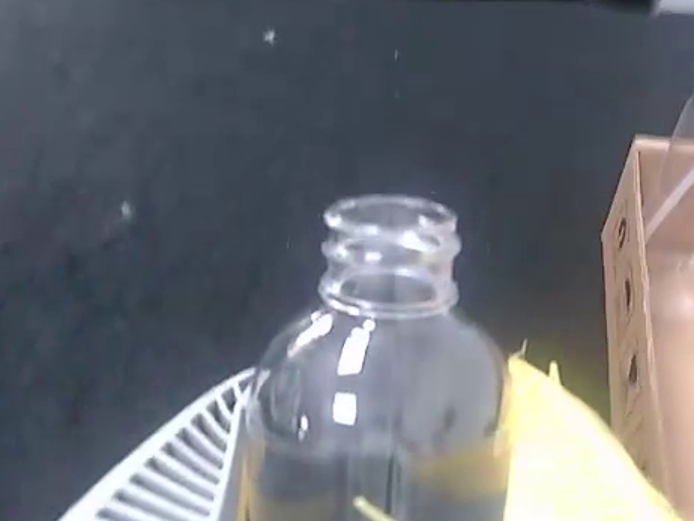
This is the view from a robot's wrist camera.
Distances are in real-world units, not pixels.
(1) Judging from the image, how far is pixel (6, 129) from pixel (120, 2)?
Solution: 0.135 meters
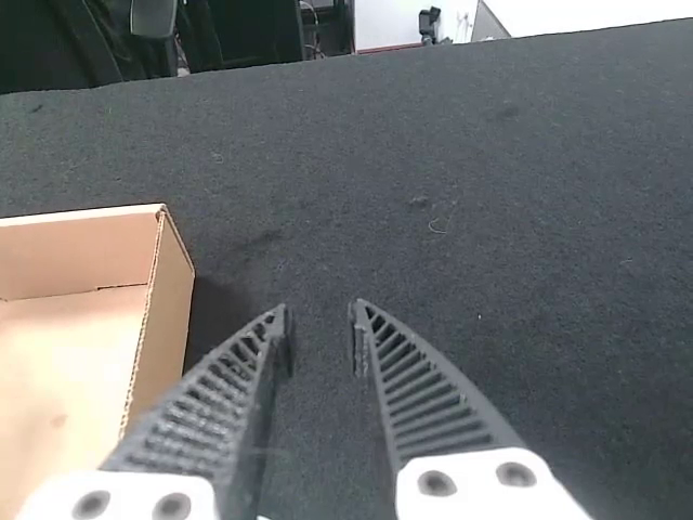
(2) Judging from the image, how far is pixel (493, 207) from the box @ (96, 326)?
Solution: 0.212 meters
